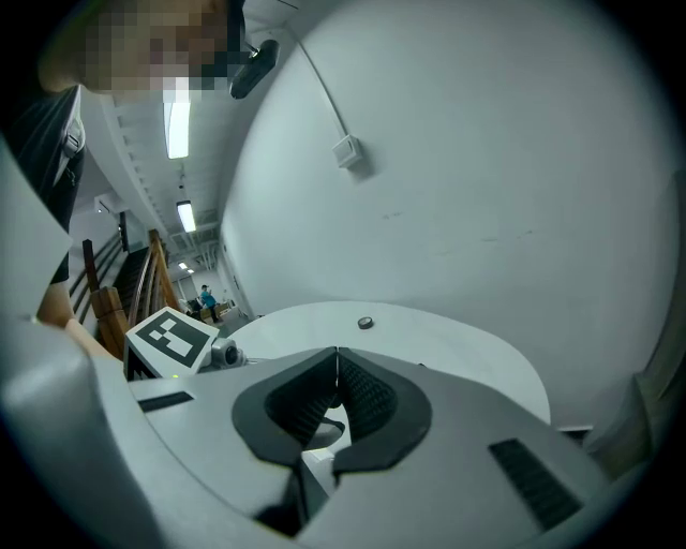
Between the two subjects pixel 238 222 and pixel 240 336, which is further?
pixel 238 222

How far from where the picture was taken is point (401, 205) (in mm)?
475

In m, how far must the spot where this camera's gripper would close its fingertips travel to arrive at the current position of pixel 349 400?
0.036

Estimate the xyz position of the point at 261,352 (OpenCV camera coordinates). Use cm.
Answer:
(-30.7, 30.6, 54.8)

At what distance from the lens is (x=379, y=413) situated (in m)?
0.061

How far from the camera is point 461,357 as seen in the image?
0.264 meters

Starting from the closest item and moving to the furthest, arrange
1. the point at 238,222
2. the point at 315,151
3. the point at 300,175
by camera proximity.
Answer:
the point at 315,151, the point at 300,175, the point at 238,222

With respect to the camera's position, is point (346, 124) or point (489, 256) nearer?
point (489, 256)

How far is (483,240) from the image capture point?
0.344 metres

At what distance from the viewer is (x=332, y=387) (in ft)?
0.310

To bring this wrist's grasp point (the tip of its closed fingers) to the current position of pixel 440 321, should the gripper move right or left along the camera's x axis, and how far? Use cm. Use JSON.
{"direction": "right", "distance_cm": 28.4}

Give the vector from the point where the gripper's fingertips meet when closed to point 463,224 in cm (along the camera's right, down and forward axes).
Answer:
(33.7, -18.2, 26.3)

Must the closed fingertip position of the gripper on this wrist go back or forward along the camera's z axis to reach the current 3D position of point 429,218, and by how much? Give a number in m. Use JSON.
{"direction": "forward", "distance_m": 0.324}

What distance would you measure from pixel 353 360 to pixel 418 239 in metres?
0.478

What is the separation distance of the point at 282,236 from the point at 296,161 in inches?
19.79

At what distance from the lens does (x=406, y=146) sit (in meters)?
0.390

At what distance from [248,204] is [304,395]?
5.637 feet

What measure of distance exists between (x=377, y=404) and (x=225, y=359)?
0.454 feet

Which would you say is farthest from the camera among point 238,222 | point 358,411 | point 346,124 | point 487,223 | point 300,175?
point 238,222

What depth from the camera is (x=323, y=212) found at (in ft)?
2.370

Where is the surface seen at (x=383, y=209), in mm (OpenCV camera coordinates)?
(142, -213, 522)

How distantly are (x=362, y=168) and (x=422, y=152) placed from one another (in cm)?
21.4

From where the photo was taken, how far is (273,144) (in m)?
0.810

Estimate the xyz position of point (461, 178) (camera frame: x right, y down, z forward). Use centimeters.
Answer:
(31.3, -24.5, 33.1)

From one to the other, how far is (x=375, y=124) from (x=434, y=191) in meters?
0.298

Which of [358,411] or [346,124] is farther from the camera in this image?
[346,124]

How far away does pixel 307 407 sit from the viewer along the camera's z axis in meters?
0.071
